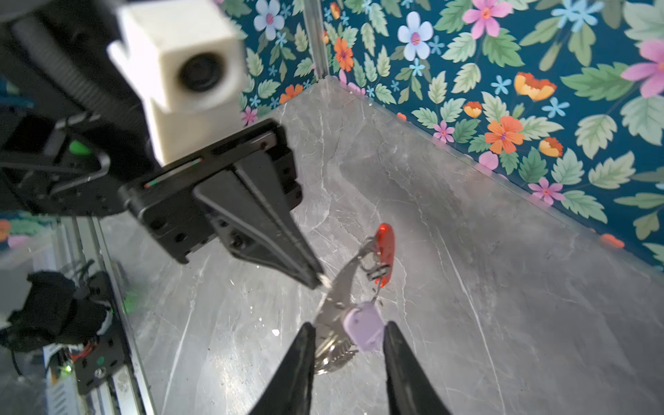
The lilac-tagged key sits 11 cm from the camera.
